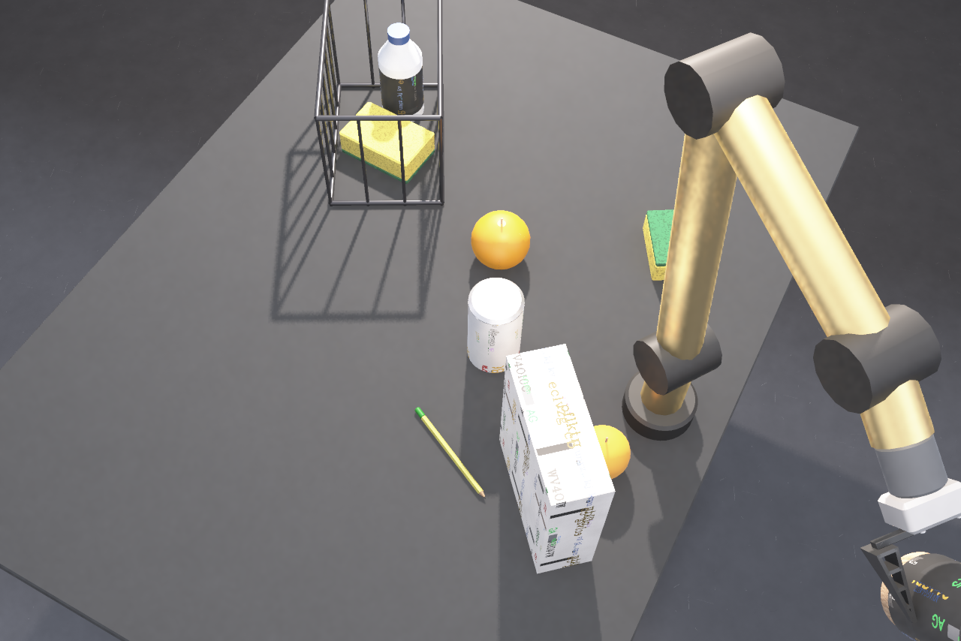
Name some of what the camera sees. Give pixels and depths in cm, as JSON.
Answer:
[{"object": "bottle", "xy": [401, 73], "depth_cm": 140.7}, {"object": "can", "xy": [494, 323], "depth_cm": 117.1}]

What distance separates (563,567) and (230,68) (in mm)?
1694

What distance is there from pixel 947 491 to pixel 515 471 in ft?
1.54

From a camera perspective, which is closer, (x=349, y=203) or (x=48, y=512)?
(x=48, y=512)

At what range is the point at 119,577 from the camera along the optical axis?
3.689ft

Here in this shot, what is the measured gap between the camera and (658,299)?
4.382 ft

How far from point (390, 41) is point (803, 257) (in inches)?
29.77

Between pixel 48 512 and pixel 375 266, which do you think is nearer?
pixel 48 512

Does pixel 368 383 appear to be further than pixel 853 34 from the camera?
No

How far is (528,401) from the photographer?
1024 mm

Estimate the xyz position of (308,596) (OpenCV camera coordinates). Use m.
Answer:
(-0.188, 0.303, 1.117)

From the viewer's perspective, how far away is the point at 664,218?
1358 millimetres

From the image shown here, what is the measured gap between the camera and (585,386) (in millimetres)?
1265

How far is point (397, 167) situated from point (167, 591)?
0.63 meters

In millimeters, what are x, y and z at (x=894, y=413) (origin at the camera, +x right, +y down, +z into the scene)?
(332, 75, 816)

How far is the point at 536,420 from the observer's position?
1013 millimetres

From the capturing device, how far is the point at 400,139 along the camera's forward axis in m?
1.30

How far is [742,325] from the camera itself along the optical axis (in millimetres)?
1317
